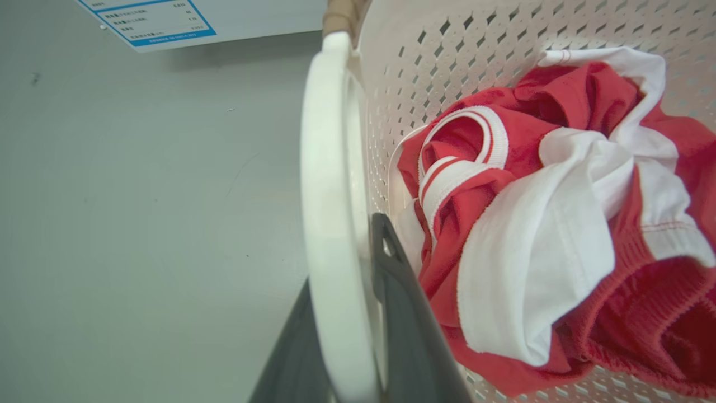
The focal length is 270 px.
- depth reading for the spot at pixel (97, 168): 0.238 meters.
- the spot at pixel (216, 379) depth from viewpoint: 0.217 meters.
- the spot at pixel (97, 168)–the spot at pixel (389, 149) distance: 0.265 meters.
- closest between the spot at pixel (389, 149) and the spot at pixel (491, 159): The spot at pixel (491, 159).
- nearer of the spot at pixel (496, 85) and the spot at pixel (139, 68): The spot at pixel (496, 85).
- the spot at pixel (447, 201) distance from viewpoint: 0.145 meters.
